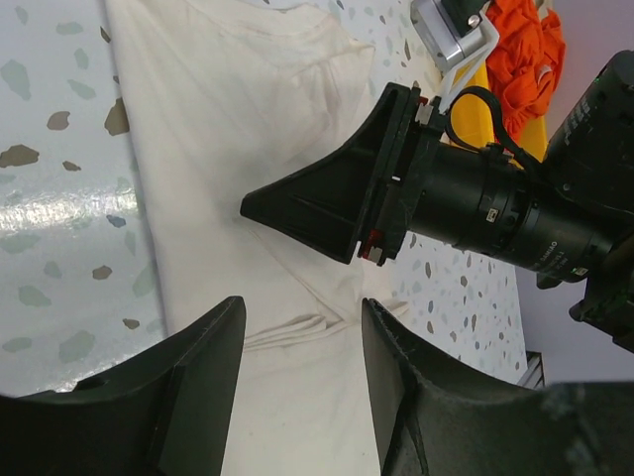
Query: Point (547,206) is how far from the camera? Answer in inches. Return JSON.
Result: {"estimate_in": 8.0}
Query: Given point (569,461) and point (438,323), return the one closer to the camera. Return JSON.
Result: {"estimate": "point (569,461)"}
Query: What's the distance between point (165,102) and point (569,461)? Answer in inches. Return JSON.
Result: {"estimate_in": 11.0}
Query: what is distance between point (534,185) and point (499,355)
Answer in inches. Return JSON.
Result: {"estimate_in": 19.8}
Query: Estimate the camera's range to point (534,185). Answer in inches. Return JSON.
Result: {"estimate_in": 8.2}
